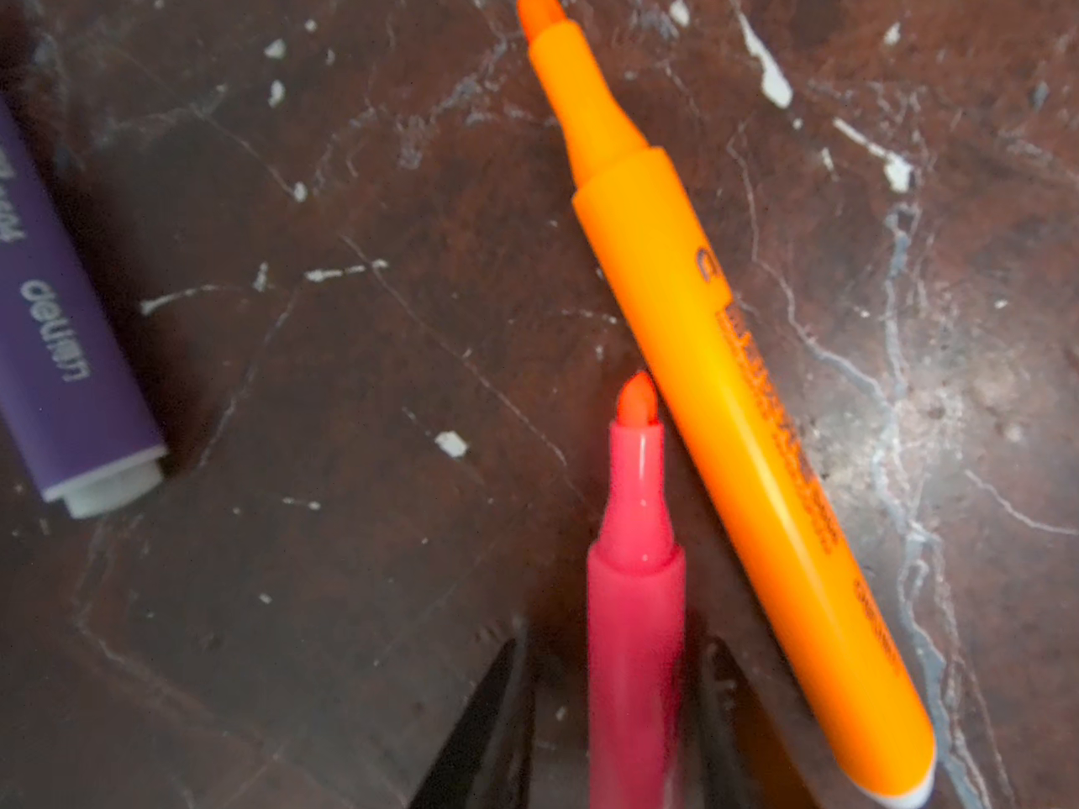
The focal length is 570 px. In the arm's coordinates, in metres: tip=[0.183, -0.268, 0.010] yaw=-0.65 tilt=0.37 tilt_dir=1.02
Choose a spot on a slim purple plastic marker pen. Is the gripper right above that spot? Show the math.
Slim purple plastic marker pen: pixel (54, 424)
Where the gripper would land: (614, 669)
Offset right in the image ≈ -0.084 m
Offset up in the image ≈ 0.041 m
Image right, in the arm's axes = (cos(yaw), sin(yaw)) = (cos(-0.65), sin(-0.65)) = (0.796, -0.605)
Image up, in the arm's axes = (-sin(yaw), cos(yaw)) = (0.605, 0.796)
Move = offset right · image right + offset up · image up = -0.084 · (0.796, -0.605) + 0.041 · (0.605, 0.796) = (-0.042, 0.083) m
Goal = tip + move = (0.183, -0.268) + (-0.042, 0.083) = (0.141, -0.185) m
Distance to move = √((-0.042)² + 0.083²) = 0.093 m
Lined up (within 0.02 m)? 0.093 ≥ 0.02, so no
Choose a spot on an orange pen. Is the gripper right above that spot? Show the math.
Orange pen: pixel (658, 263)
Where the gripper would land: (614, 669)
Offset right in the image ≈ 0.007 m
Offset up in the image ≈ 0.063 m
Image right, in the arm's axes = (cos(yaw), sin(yaw)) = (cos(-0.65), sin(-0.65)) = (0.796, -0.605)
Image up, in the arm's axes = (-sin(yaw), cos(yaw)) = (0.605, 0.796)
Move = offset right · image right + offset up · image up = 0.007 · (0.796, -0.605) + 0.063 · (0.605, 0.796) = (0.044, 0.046) m
Goal = tip + move = (0.183, -0.268) + (0.044, 0.046) = (0.227, -0.222) m
Distance to move = √(0.044² + 0.046²) = 0.064 m
Lined up (within 0.02 m)? 0.064 ≥ 0.02, so no
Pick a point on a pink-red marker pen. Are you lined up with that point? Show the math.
Pink-red marker pen: pixel (636, 557)
Where the gripper would land: (614, 669)
Offset right in the image ≈ 0.004 m
Offset up in the image ≈ 0.024 m
Image right, in the arm's axes = (cos(yaw), sin(yaw)) = (cos(-0.65), sin(-0.65)) = (0.796, -0.605)
Image up, in the arm's axes = (-sin(yaw), cos(yaw)) = (0.605, 0.796)
Move = offset right · image right + offset up · image up = 0.004 · (0.796, -0.605) + 0.024 · (0.605, 0.796) = (0.018, 0.017) m
Goal = tip + move = (0.183, -0.268) + (0.018, 0.017) = (0.201, -0.251) m
Distance to move = √(0.018² + 0.017²) = 0.025 m
Lined up (within 0.02 m)? 0.025 ≥ 0.02, so no
